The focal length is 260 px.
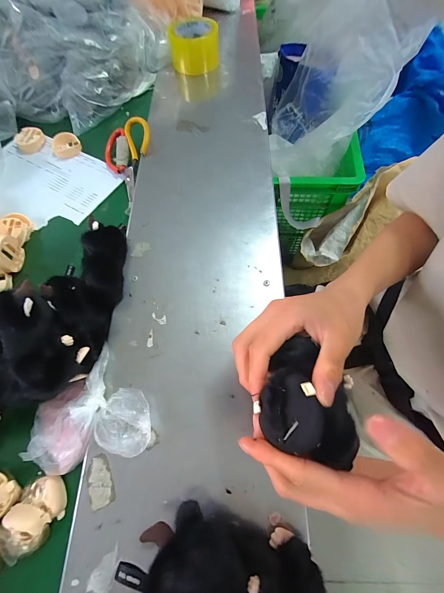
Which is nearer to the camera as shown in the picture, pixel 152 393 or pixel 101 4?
pixel 152 393

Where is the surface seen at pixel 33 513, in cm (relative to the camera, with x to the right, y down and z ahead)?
(-19.9, 22.9, 27.6)

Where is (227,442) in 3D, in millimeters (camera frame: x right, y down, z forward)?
(6, 162, 290)

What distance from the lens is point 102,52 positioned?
0.534 metres

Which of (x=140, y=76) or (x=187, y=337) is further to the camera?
(x=140, y=76)

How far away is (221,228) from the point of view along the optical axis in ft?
1.348

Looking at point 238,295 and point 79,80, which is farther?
point 79,80

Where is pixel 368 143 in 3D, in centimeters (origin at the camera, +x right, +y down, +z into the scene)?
(64.3, -67.1, 114.6)

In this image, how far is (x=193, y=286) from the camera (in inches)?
14.68

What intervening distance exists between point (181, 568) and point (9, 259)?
44.7cm

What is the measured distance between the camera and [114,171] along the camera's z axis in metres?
0.502

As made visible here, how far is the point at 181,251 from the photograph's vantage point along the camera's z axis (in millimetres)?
397

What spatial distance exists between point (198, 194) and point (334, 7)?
2.260 feet

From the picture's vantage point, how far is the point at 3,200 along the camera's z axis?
18.56 inches

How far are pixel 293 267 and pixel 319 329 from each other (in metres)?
0.757

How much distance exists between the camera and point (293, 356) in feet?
0.740

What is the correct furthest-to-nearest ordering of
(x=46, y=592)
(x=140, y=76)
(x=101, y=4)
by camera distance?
(x=140, y=76) > (x=101, y=4) > (x=46, y=592)

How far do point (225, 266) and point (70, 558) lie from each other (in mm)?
360

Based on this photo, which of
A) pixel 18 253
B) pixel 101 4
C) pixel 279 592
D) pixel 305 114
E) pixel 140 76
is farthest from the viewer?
pixel 305 114

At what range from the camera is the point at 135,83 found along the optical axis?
1.978 feet

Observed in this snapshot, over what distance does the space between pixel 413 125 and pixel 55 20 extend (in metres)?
1.262

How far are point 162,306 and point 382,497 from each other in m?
0.293

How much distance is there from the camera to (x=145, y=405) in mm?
292
